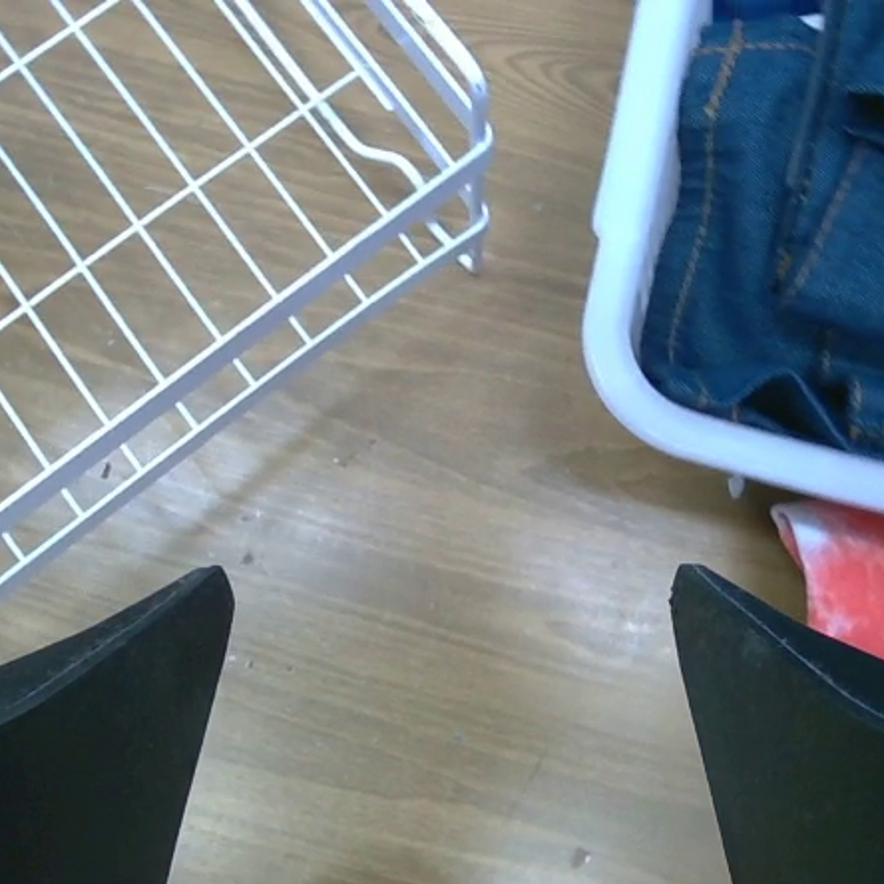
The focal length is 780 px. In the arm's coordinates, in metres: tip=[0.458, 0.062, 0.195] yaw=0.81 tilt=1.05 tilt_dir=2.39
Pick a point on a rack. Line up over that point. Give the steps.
Rack: pixel (78, 178)
Going straight down, the gripper lands at: (467, 606)
Gap right in the picture ≈ -0.175 m
Gap up in the picture ≈ 0.192 m
Picture right, in the arm's axes = (cos(yaw), sin(yaw)) = (cos(0.81), sin(0.81)) = (0.689, 0.724)
Picture up, in the arm's axes = (-sin(yaw), cos(yaw)) = (-0.724, 0.689)
Move = gap right × picture right + gap up × picture up = -0.175 × (0.689, 0.724) + 0.192 × (-0.724, 0.689) = (-0.260, 0.006) m
New position = tip + move = (0.458, 0.062) + (-0.260, 0.006) = (0.198, 0.068) m
Distance to move = √((-0.260)² + 0.006²) = 0.260 m
Lined up before the move (within 0.02 m)? 0.260 ≥ 0.02, so no
